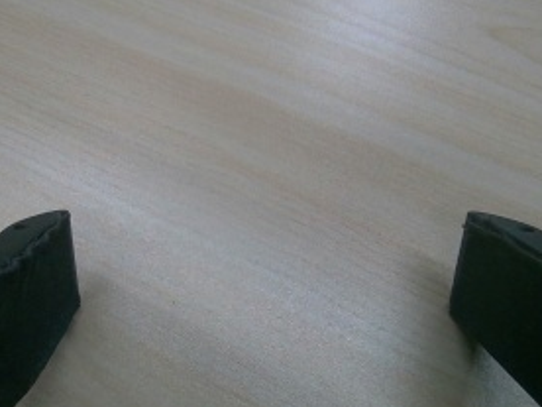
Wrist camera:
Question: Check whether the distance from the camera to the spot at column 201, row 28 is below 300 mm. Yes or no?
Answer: yes

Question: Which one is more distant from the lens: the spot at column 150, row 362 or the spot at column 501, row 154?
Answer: the spot at column 501, row 154

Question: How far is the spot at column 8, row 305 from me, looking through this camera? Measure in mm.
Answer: 59 mm

